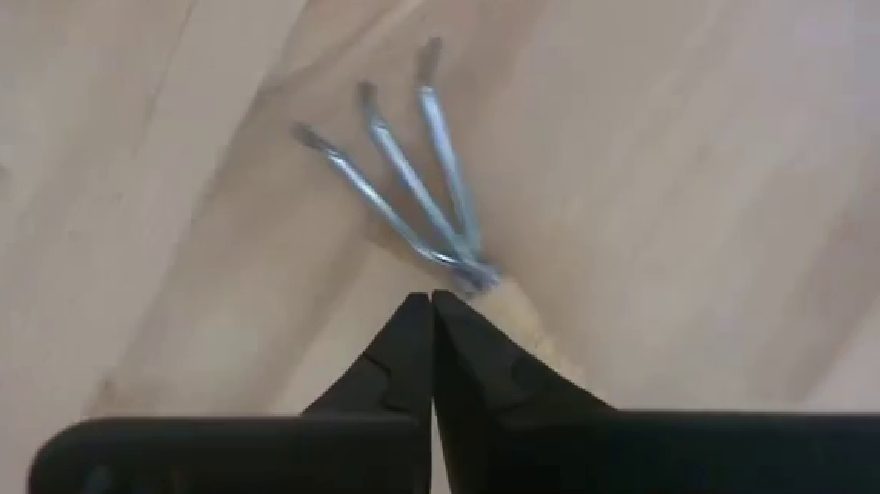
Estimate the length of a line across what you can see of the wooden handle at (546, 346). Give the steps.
Real size ≈ 4.1 cm
Edge pixels: (491, 291), (588, 388)
Apparent size = √((588 - 491)² + (388 - 291)²) = 137 px
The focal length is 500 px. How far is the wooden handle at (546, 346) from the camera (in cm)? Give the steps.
Depth = focal length × real size / apparent size = 500 × 4.1 / 137 = 15.0 cm
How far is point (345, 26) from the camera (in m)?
0.143
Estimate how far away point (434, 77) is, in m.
0.143
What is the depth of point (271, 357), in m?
0.150
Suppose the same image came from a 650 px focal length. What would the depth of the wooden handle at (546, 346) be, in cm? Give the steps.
Depth = focal length × real size / apparent size = 650 × 4.1 / 137 = 19.5 cm
